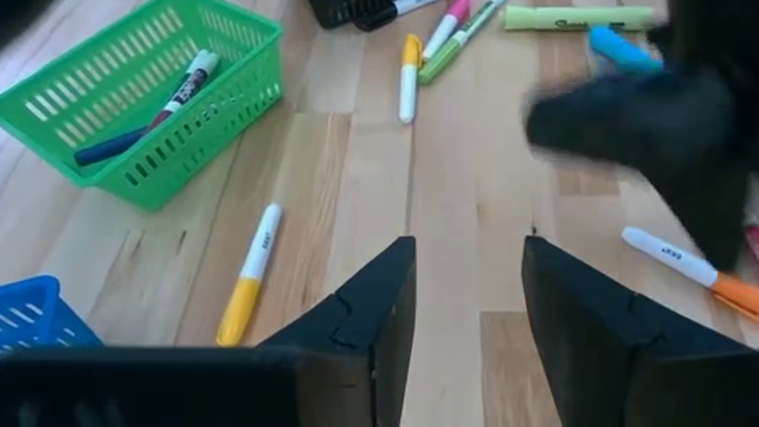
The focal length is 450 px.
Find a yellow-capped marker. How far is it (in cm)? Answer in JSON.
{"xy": [410, 66], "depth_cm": 33.9}
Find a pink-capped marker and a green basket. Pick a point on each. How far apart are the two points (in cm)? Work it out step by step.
Pink-capped marker: pixel (458, 11), depth: about 37.0 cm
Green basket: pixel (96, 95), depth: about 31.4 cm
Offset across the image: about 26.9 cm
Depth offset = 37.0 - 31.4 = 5.6 cm
Straight-line distance = sqrt(offset across the image^2 + depth offset^2) = sqrt(26.9^2 + 5.6^2) = 27.5 cm
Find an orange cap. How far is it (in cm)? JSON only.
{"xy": [738, 294], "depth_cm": 23.4}
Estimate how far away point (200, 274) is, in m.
0.261
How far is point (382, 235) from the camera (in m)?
0.271
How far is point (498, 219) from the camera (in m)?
0.273
